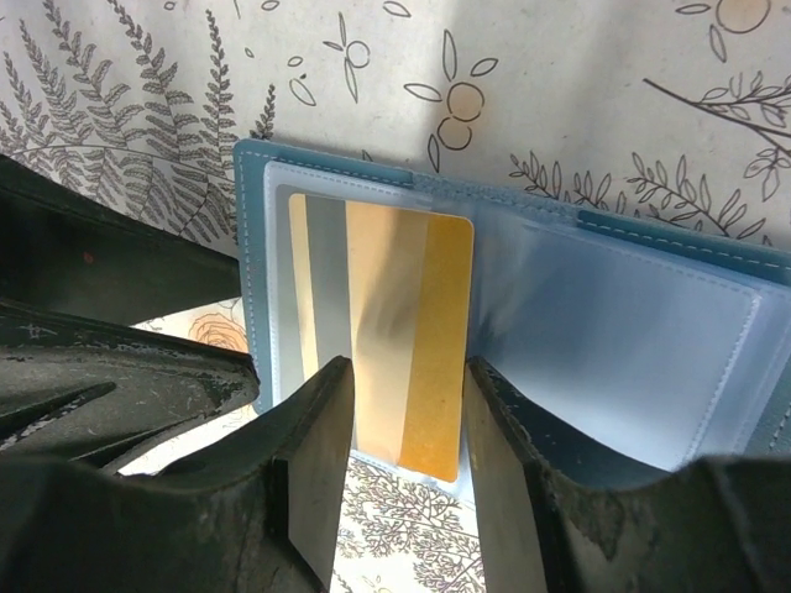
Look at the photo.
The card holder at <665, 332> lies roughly 6.6 centimeters from the fingertips.
